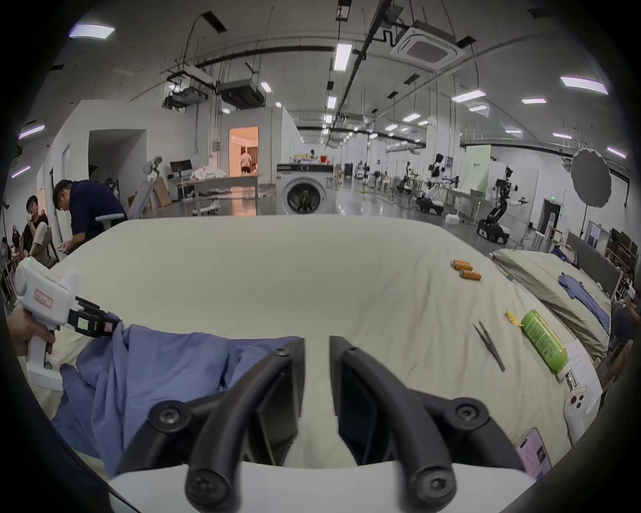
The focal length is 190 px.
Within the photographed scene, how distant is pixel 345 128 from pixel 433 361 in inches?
332.06

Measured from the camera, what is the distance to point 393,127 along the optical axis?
636.9 centimetres

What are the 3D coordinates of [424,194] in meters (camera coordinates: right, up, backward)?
(2.606, 1.556, -4.147)

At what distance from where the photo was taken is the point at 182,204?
4.358 meters

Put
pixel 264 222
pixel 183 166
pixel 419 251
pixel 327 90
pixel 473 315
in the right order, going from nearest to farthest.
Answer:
pixel 473 315
pixel 419 251
pixel 264 222
pixel 183 166
pixel 327 90

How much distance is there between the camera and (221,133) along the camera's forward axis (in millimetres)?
5386

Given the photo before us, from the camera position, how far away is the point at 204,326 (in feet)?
0.853

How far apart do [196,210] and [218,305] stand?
3.218 metres

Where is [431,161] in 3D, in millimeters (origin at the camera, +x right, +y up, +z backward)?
(3887, 3332, -5383)

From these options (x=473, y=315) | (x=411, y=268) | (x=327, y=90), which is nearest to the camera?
(x=473, y=315)

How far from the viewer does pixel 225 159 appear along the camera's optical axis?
19.214ft

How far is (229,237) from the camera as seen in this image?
24.03 inches

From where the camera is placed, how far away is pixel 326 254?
20.39 inches

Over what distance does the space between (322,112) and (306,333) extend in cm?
898.1

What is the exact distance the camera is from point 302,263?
46.8 centimetres

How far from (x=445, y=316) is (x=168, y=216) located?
466.5cm

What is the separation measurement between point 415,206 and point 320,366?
5.300 meters

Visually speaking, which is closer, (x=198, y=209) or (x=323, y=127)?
(x=198, y=209)

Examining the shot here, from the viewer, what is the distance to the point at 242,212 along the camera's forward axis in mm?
3380

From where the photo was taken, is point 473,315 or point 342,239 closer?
point 473,315

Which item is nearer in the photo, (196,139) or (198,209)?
(198,209)

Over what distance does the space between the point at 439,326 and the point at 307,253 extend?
0.367 m

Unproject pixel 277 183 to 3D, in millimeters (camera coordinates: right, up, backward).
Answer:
(-442, 747, -1818)
